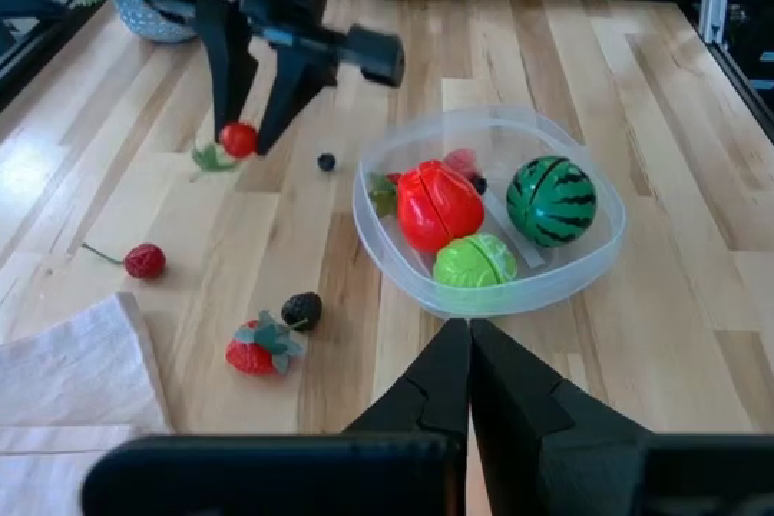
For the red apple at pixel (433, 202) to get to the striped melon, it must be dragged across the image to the right.
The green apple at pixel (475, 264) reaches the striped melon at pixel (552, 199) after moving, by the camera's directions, 5.1 cm to the right, 4.1 cm up and 1.6 cm forward.
